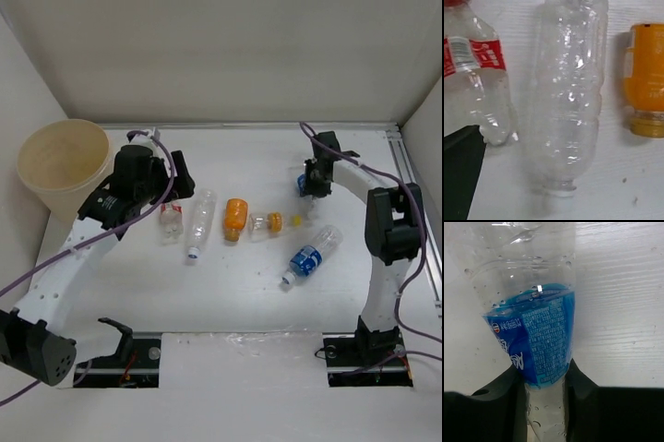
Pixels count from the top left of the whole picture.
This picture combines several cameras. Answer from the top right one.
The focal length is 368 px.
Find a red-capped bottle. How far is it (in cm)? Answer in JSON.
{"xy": [468, 75], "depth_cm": 29.6}
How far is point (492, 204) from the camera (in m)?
0.351
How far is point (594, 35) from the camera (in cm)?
37.3
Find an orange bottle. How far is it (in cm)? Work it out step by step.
Location: (656, 75)
Opposite edges: (648, 136), (660, 24)
Apparent span = sqrt((660 - 648)**2 + (136 - 24)**2) = 113 px
Actual span ~ 11.4 cm
Depth = focal length * actual span / apparent span = 368 * 11.4 / 113 = 37.1 cm
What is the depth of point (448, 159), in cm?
11.9
